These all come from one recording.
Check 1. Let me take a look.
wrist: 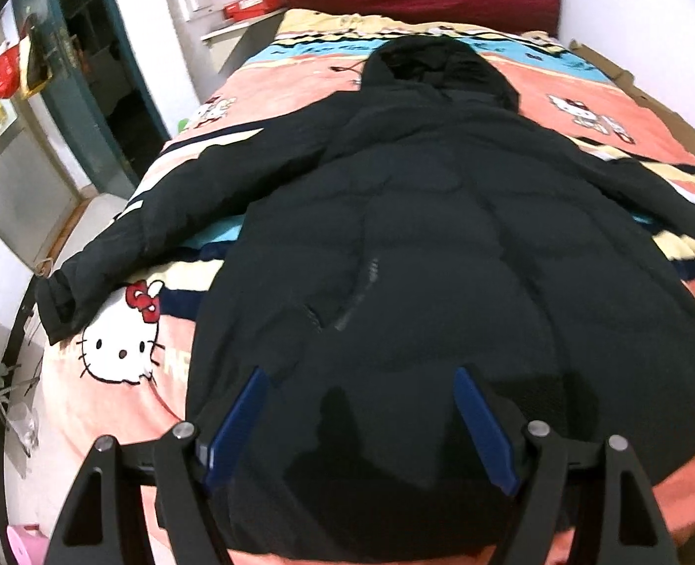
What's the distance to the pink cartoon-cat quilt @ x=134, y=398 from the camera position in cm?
Roughly 22.9 centimetres.
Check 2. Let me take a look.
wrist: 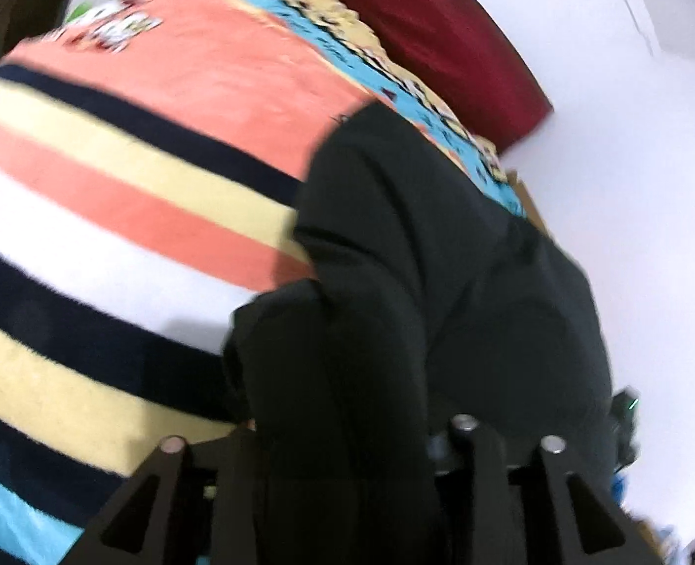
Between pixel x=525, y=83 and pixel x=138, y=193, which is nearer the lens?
Pixel x=138, y=193.
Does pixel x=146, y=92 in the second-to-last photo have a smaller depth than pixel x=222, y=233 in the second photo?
No.
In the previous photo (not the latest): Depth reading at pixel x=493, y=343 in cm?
Roughly 16.4 centimetres.
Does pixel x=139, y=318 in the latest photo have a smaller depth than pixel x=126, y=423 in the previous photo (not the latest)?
Yes.
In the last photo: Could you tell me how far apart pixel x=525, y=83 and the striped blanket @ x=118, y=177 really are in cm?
Roughly 168.9 centimetres.
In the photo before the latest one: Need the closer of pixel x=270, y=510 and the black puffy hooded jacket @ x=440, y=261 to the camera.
Pixel x=270, y=510.
